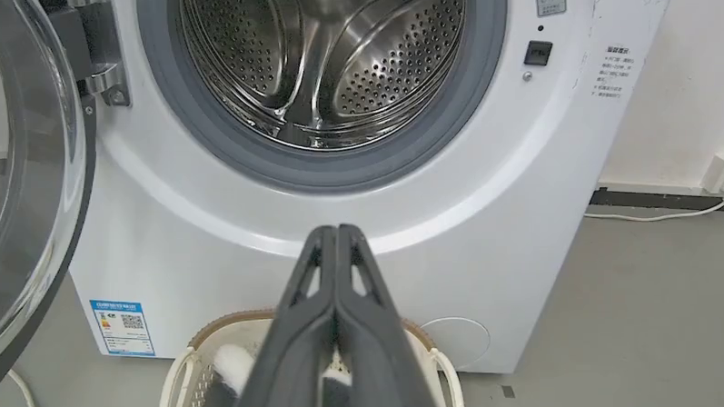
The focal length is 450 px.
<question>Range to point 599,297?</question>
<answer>I'd estimate 86.0 centimeters.</answer>
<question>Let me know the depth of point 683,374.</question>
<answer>The depth is 71.3 centimeters.</answer>
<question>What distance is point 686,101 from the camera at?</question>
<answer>It's roughly 101.5 centimeters from the lens.</answer>
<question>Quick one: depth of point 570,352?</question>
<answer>Around 73.7 centimeters.</answer>
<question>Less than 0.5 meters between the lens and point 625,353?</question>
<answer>No.</answer>
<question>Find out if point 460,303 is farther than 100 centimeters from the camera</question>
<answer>No.</answer>
